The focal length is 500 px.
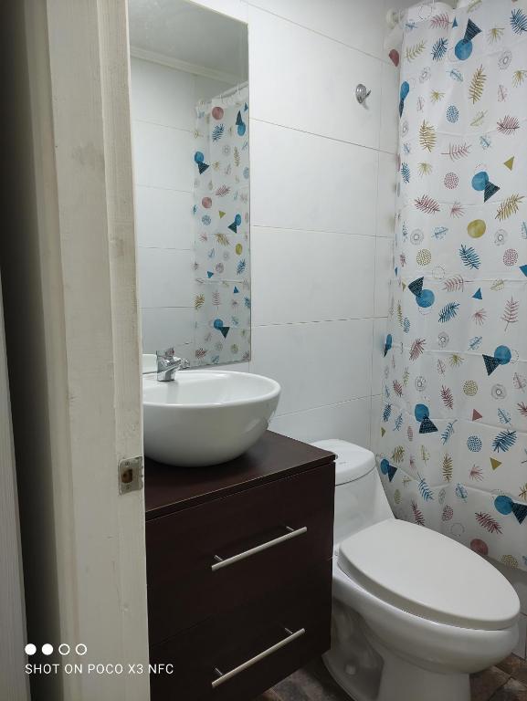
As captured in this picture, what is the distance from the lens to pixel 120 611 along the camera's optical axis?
2.05ft

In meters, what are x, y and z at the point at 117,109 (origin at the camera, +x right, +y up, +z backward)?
(-0.16, 0.27, -0.56)

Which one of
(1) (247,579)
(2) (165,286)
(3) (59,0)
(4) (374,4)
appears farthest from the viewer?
(4) (374,4)

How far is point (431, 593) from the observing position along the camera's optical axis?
4.14 feet

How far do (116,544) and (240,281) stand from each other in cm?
104

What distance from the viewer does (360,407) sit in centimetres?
194

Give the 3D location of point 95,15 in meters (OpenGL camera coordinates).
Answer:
(-0.18, 0.36, -0.53)

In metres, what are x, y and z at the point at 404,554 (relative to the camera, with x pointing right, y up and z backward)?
(0.41, -0.59, -1.44)

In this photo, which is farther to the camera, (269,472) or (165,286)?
(165,286)

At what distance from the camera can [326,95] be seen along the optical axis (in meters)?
1.66

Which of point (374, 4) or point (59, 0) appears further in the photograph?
point (374, 4)

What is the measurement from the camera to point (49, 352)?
559 millimetres

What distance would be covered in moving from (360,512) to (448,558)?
318 mm

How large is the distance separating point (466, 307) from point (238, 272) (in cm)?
78

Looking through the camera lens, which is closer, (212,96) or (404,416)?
(212,96)

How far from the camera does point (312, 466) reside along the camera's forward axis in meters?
1.18

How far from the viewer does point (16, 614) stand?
577 mm

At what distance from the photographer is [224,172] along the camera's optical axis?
1.48 meters

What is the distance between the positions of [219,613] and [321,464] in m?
0.39

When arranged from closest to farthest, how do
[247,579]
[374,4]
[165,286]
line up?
1. [247,579]
2. [165,286]
3. [374,4]

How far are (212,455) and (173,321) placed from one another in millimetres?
501

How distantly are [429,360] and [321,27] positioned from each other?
3.83 ft

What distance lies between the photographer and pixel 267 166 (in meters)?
1.54
